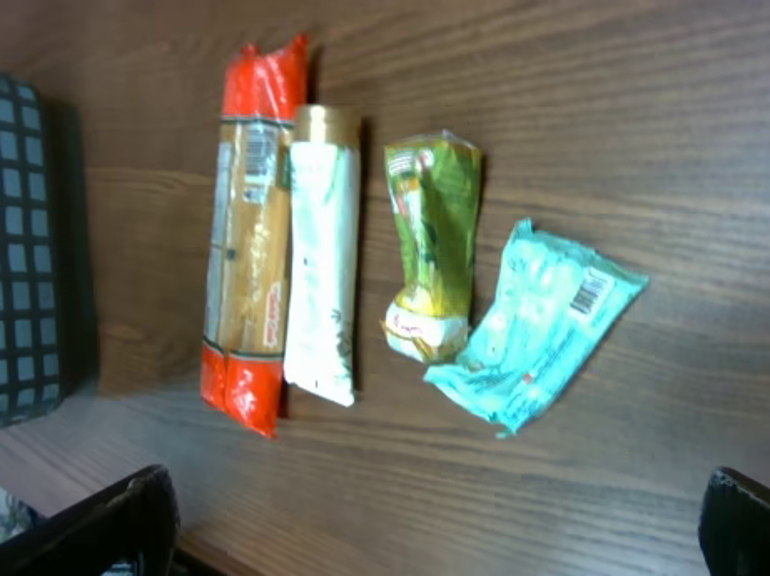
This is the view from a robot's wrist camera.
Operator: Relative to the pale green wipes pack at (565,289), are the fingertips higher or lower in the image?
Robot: Lower.
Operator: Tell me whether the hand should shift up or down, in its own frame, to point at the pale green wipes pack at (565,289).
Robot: Down.
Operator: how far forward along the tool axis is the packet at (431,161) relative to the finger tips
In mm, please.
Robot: 255 mm.
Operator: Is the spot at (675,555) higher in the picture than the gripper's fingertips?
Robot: No.
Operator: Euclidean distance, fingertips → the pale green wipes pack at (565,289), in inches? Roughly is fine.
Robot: 9 in.
